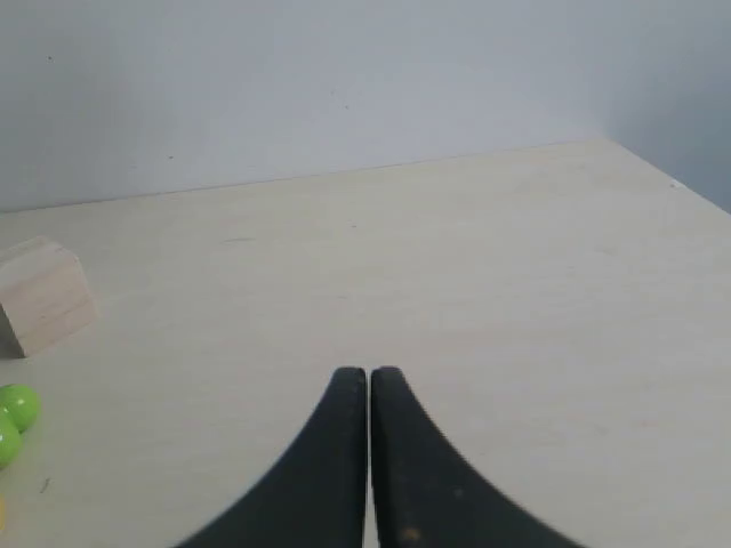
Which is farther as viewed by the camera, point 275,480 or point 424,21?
point 424,21

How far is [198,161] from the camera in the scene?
2.199 feet

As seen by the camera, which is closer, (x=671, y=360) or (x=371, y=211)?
(x=671, y=360)

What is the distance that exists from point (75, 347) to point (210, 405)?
0.137m

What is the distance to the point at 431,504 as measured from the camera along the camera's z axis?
0.226 feet

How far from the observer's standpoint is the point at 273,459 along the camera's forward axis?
33.6 cm

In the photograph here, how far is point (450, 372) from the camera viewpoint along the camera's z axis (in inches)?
15.25

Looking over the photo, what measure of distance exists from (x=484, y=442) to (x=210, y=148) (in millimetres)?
475

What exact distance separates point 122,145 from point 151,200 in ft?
0.225

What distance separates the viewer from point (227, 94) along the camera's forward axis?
0.632 m

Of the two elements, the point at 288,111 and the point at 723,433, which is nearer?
the point at 723,433

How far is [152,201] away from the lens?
0.657 meters

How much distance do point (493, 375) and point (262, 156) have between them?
41.1 centimetres

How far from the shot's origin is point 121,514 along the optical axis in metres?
0.312

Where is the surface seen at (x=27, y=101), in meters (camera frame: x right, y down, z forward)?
(-0.360, -0.162, 0.610)

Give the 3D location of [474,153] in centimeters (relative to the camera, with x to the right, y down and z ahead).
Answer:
(14.0, -12.4, 71.3)

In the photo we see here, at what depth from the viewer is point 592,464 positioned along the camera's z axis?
32.0 cm

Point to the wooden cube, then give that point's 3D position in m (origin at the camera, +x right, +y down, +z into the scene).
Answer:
(42, 296), at (-0.241, 0.033, 0.427)
